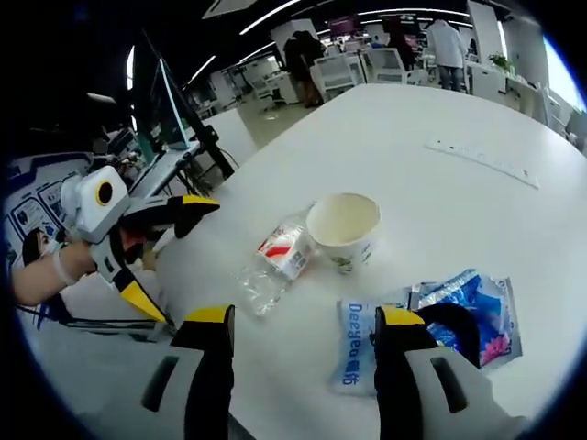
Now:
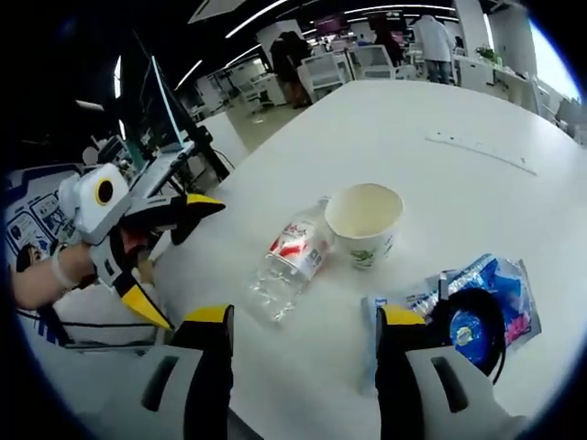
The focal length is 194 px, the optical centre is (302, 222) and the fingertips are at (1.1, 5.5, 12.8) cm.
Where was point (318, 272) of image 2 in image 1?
[302, 273]
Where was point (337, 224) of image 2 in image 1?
[318, 230]
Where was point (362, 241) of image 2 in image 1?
[338, 248]
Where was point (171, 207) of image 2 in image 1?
[168, 207]
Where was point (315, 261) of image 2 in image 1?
[298, 263]
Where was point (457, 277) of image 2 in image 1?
[436, 289]
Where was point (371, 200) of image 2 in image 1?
[351, 209]
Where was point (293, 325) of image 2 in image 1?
[276, 320]
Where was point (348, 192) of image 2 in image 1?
[330, 200]
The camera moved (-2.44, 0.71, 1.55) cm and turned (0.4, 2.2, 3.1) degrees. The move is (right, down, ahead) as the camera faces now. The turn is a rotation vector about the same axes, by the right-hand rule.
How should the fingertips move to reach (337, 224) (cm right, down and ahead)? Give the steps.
In image 1: (318, 230)
Lens distortion: small
Corrected for the turn = (318, 230) rotated by (-0.4, -2.2, -3.1) degrees = (311, 231)
Parallax in x = 311 - 337 = -26 px
Pixels from centre = 311 - 302 = 9 px
Depth = (focal length * move right - pixels from centre * move ahead) / parallax = (194 * (-2.44) - 9 * 1.55) / (-26) = (-473.36 - 13.95) / (-26) = -487.31 / (-26) = 18.7 cm
Right of the camera = (x - centre x) * depth / focal length = (337 - 302) * 18.7 / 194 = 3.4 cm
Down from the camera = (y - centre y) * depth / focal length = (224 - 222) * 18.7 / 194 = 0.2 cm
From the fingertips = (right, down, depth) - fingertips = (3.4, 0.2, 18.7) - (1.1, 5.5, 12.8) = (2.3, -5.3, 5.9) cm
Between the fingers? no
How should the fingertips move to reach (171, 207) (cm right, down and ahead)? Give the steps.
In image 1: (168, 207)
Lens distortion: too large to triangulate
Depth: about 18.5 cm
Right of the camera: about -15.1 cm
Down from the camera: about -1.8 cm
From the fingertips = (right, down, depth) - fingertips = (-15.1, -1.8, 18.5) - (1.1, 5.5, 12.8) = (-16.2, -7.3, 5.7) cm
Between the fingers? no
